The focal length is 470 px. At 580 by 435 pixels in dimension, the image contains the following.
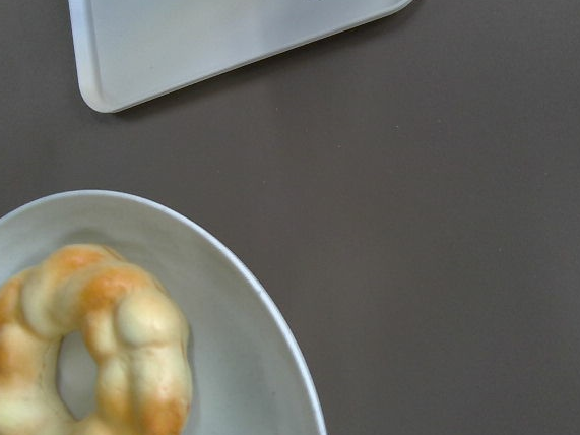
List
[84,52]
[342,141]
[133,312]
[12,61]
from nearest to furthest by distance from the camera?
[133,312], [342,141], [84,52], [12,61]

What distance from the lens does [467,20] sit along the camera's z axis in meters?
0.306

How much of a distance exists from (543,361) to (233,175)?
24.6 cm

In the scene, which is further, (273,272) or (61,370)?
(273,272)

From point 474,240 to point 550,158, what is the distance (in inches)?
2.60

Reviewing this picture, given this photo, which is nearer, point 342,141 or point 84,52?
point 342,141

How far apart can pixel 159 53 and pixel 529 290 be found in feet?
1.093

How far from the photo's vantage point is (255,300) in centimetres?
17.3

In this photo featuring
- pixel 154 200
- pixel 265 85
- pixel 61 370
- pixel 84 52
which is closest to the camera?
pixel 61 370

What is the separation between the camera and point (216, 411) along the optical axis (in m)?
0.180

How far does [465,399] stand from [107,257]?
0.783 ft

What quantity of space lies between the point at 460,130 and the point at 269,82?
5.69 inches

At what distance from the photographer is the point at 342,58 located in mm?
338

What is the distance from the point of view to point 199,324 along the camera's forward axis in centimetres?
18.2

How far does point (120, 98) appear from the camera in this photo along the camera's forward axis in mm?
412

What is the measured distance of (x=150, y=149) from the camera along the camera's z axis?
399 millimetres

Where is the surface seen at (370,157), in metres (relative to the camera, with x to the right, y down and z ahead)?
(0.056, -0.042, 0.328)

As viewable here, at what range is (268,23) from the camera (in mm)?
358

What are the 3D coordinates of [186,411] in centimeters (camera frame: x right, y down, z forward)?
(-3.7, 6.9, 16.7)

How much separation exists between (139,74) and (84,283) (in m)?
0.276

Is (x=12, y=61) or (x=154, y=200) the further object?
(x=12, y=61)

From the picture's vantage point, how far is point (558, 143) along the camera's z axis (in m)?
0.285

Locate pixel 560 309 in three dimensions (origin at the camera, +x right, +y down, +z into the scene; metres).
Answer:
(0.161, 0.055, 0.282)
